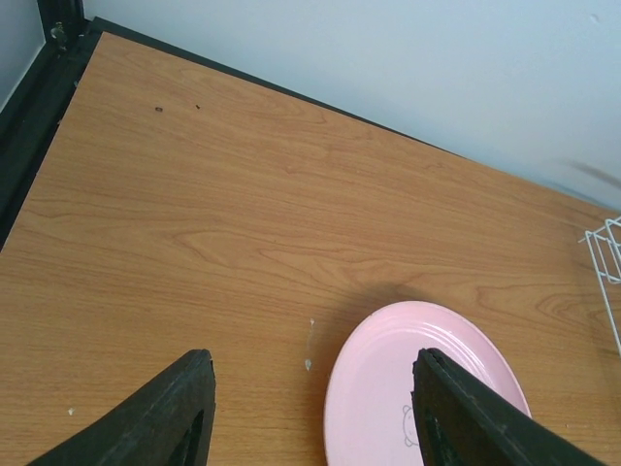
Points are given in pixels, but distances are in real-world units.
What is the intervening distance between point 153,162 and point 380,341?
246 millimetres

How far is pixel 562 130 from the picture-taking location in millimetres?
485

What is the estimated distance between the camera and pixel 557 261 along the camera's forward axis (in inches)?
19.31

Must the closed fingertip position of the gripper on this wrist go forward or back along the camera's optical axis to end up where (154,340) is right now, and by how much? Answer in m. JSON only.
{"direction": "forward", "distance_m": 0.167}

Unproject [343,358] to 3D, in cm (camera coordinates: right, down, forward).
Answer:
(2.7, 9.3, 28.3)

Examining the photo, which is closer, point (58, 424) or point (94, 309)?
point (58, 424)

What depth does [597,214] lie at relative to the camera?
58.7cm

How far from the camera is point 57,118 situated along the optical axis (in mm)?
319

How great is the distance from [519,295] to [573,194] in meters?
0.275

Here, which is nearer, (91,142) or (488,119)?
(91,142)

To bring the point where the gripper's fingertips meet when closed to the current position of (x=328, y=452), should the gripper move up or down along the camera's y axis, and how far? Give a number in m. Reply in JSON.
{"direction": "down", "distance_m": 0.109}

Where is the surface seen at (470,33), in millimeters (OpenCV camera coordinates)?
(166, -204, 383)

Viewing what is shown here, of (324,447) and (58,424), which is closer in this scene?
(58,424)

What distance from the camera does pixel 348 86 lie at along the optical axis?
1.471 feet

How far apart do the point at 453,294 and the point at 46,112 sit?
0.420 metres

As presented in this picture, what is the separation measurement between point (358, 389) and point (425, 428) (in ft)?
0.753

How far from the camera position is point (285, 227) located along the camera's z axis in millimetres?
346

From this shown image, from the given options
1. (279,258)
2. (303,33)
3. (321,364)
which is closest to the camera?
(321,364)

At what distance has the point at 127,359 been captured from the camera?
250 mm

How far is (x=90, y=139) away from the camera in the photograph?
30.8cm

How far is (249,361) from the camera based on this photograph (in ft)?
0.923

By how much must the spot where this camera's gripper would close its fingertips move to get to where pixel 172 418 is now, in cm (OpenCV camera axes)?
(-2.6, -0.1, -2.6)

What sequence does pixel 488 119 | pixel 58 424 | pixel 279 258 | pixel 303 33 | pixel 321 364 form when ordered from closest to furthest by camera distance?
pixel 58 424
pixel 321 364
pixel 279 258
pixel 303 33
pixel 488 119

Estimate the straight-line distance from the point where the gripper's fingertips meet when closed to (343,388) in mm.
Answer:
216

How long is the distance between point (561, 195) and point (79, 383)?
641 mm

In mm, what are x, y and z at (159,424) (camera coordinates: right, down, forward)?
(-25, 32, 64)

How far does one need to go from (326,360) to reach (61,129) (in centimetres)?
28.3
